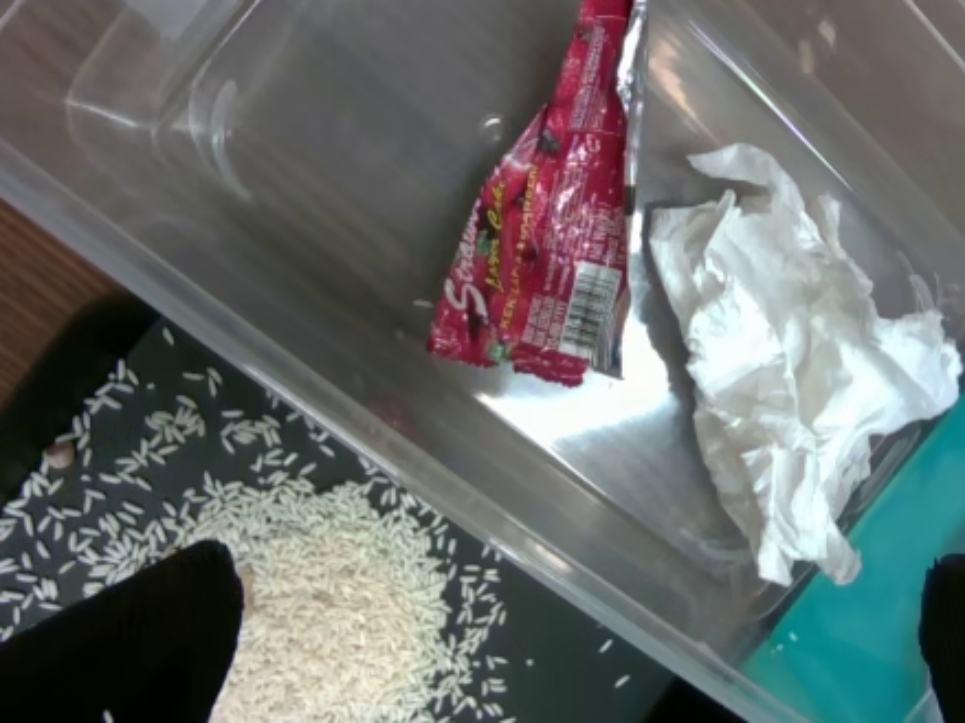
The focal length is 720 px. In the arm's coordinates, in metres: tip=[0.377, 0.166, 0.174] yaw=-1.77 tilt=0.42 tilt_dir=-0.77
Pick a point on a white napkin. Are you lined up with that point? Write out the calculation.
White napkin: at (814, 372)
Going straight down, the gripper lands at: (469, 366)
Offset right in the picture ~ 0.121 m
Offset up in the picture ~ 0.001 m
Picture right, in the arm's axes = (cos(yaw), sin(yaw)) = (cos(-1.77), sin(-1.77)) = (-0.198, -0.980)
Picture up, in the arm's axes = (-sin(yaw), cos(yaw)) = (0.980, -0.198)
Move = offset right * picture right + offset up * picture up = 0.121 * (-0.198, -0.980) + 0.001 * (0.980, -0.198) = (-0.023, -0.119) m
Target = tip + move = (0.377, 0.166) + (-0.023, -0.119) = (0.354, 0.047) m
Length of the move = sqrt((-0.023)**2 + (-0.119)**2) = 0.121 m
Lined up (within 0.02 m)? 0.121 >= 0.02, so no
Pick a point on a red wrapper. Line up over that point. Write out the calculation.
Red wrapper: at (530, 304)
Going straight down, the gripper lands at: (469, 366)
Offset right in the picture ~ 0.020 m
Offset up in the picture ~ 0.024 m
Picture right, in the arm's axes = (cos(yaw), sin(yaw)) = (cos(-1.77), sin(-1.77)) = (-0.198, -0.980)
Picture up, in the arm's axes = (-sin(yaw), cos(yaw)) = (0.980, -0.198)
Move = offset right * picture right + offset up * picture up = 0.020 * (-0.198, -0.980) + 0.024 * (0.980, -0.198) = (0.020, -0.024) m
Target = tip + move = (0.377, 0.166) + (0.020, -0.024) = (0.397, 0.142) m
Length of the move = sqrt(0.020**2 + (-0.024)**2) = 0.031 m
Lined up before moving (within 0.02 m)? 0.031 >= 0.02, so no
